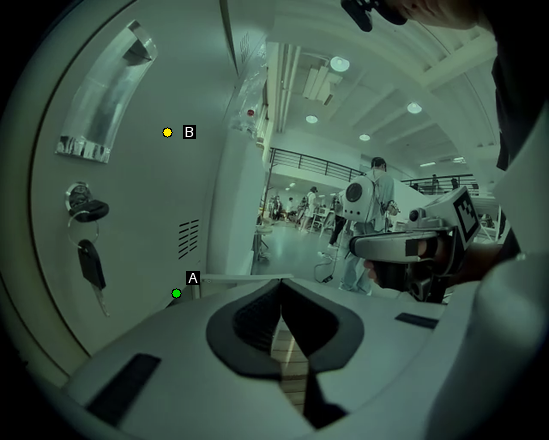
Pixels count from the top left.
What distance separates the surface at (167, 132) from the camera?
about 3.8 inches
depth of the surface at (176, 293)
about 6.2 inches
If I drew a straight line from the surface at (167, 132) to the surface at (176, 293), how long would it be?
about 8.7 inches
